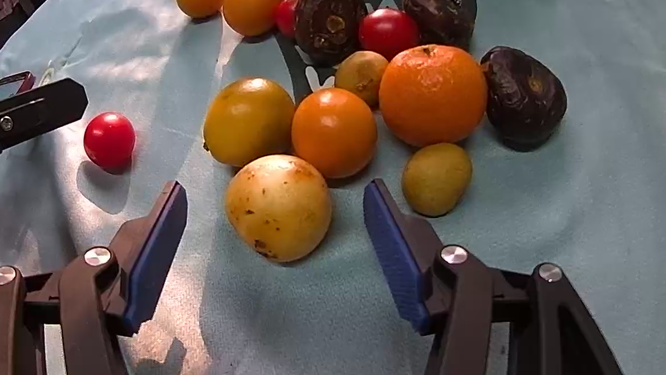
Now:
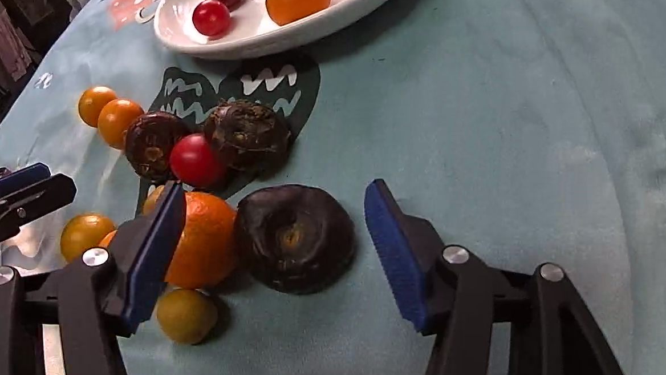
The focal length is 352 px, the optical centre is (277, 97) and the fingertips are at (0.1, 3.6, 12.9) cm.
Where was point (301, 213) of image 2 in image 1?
[534, 68]
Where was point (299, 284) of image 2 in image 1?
[541, 129]
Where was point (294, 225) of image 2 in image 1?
[531, 76]
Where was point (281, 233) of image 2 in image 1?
[528, 80]
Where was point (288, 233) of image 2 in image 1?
[530, 82]
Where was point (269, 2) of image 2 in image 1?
out of view
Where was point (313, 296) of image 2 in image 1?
[538, 151]
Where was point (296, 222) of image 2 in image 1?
[532, 74]
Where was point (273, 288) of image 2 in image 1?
[503, 143]
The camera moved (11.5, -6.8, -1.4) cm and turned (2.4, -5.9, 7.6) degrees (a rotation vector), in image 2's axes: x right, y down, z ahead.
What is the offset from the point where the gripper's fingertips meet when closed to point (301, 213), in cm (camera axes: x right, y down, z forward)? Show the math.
Same point in image 1: (534, 68)
Lens distortion: too large to triangulate
Depth ≈ 12.8 cm
Right of the camera ≈ 0.9 cm
Down from the camera ≈ 4.4 cm
Offset = (right, down, depth) - fingertips = (0.9, 4.4, 12.8) - (0.1, 3.6, 12.9) = (0.8, 0.8, -0.1) cm
Between the fingers? yes
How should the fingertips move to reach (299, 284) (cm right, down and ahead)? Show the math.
Same point in image 1: (541, 129)
Lens distortion: too large to triangulate
Depth ≈ 11.8 cm
Right of the camera ≈ 0.8 cm
Down from the camera ≈ 7.0 cm
Offset = (right, down, depth) - fingertips = (0.8, 7.0, 11.8) - (0.1, 3.6, 12.9) = (0.7, 3.4, -1.1) cm
Between the fingers? no
